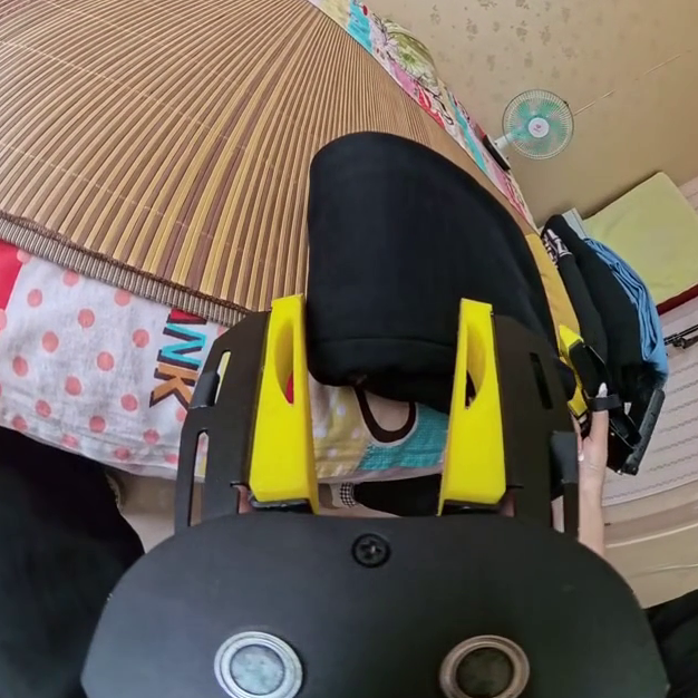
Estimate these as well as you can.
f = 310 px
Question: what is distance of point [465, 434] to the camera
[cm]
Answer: roughly 7.4 centimetres

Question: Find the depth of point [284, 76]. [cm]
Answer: roughly 31.2 centimetres

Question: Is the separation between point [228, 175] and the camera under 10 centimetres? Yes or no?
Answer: no

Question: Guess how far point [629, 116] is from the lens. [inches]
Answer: roughly 42.3 inches

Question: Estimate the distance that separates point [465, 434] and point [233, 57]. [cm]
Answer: roughly 43.5 centimetres

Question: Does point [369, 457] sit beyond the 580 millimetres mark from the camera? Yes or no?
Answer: no

